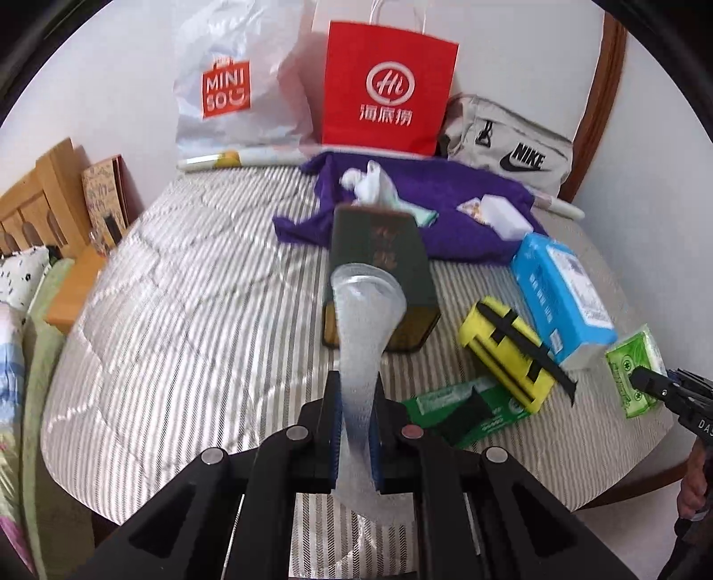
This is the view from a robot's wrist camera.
Is the spot at pixel 430,183 or is the clamped sock at 363,339 the farther one from the camera?
a: the clamped sock at 363,339 b: the spot at pixel 430,183
Answer:
b
Work out which of the spot at pixel 368,283 and the spot at pixel 316,104 is closer to the camera.
a: the spot at pixel 316,104 b: the spot at pixel 368,283
Answer:
b
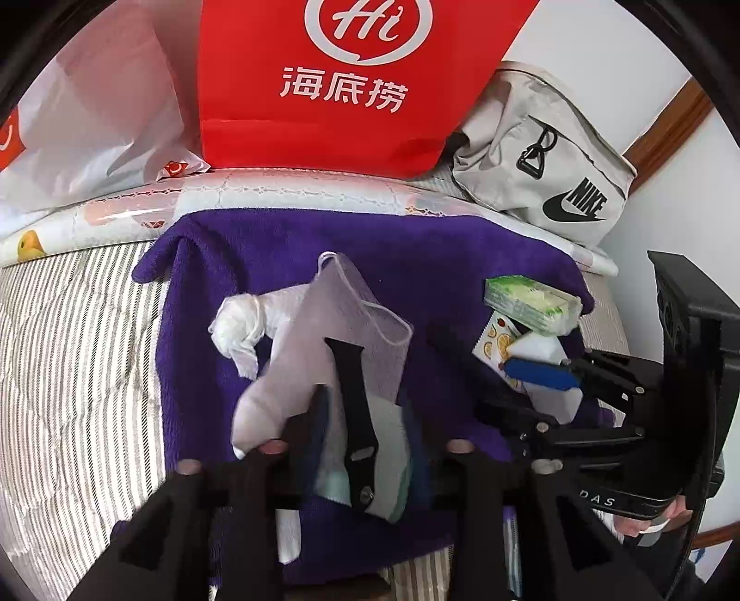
Is the green tissue pack at 532,301 or is the rolled patterned sheet at 259,199 the farther one from the camera?
a: the green tissue pack b: the rolled patterned sheet
Answer:
a
Work out which of the spot at pixel 529,275 and the black watch strap at 354,407 is closer to the camera.
a: the spot at pixel 529,275 b: the black watch strap at 354,407
Answer:
b
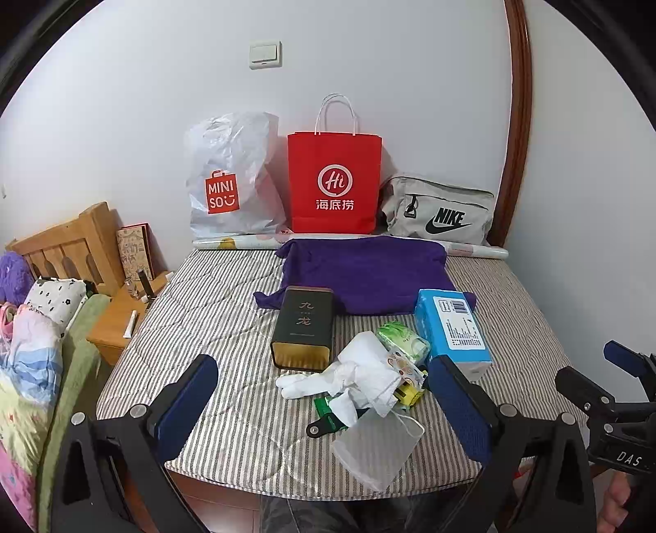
Is the spot at pixel 469,265 or is the white crumpled cloth at 361,375 the farther one from the camera?
a: the white crumpled cloth at 361,375 b: the spot at pixel 469,265
Answer:
b
Work out which of the spot at pixel 213,82 and the spot at pixel 410,429 is closer to the camera.
a: the spot at pixel 410,429 b: the spot at pixel 213,82
Answer:
a
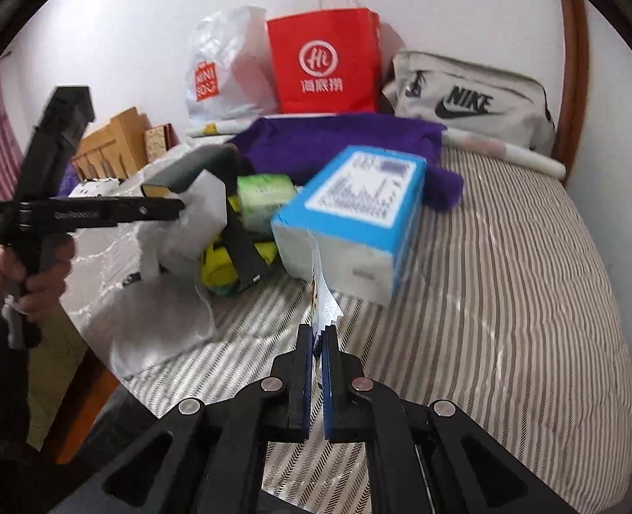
Is the spot at pixel 247,93 or is the striped bed at 504,273 the farther one from the camera?
a: the spot at pixel 247,93 b: the striped bed at 504,273
Answer:
a
Work out which of the spot at pixel 131,182 and the spot at pixel 198,408 is closer to the camera.
a: the spot at pixel 198,408 b: the spot at pixel 131,182
Answer:
a
